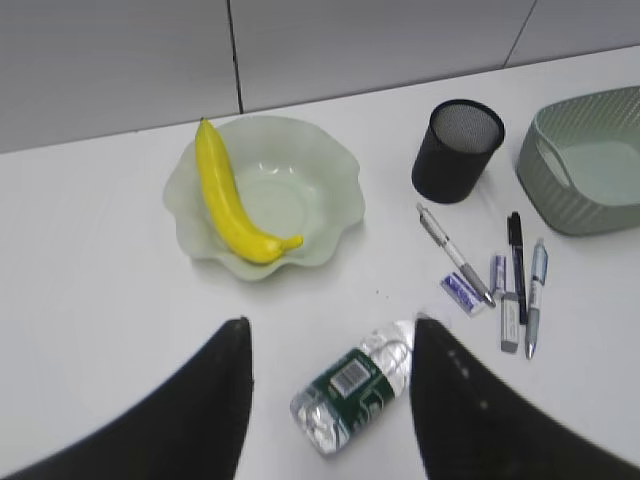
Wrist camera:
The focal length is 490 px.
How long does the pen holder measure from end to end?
~12.2 cm
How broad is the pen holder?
~7.3 cm
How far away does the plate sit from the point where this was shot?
~55.3 cm
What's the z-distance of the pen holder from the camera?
~51.9 cm
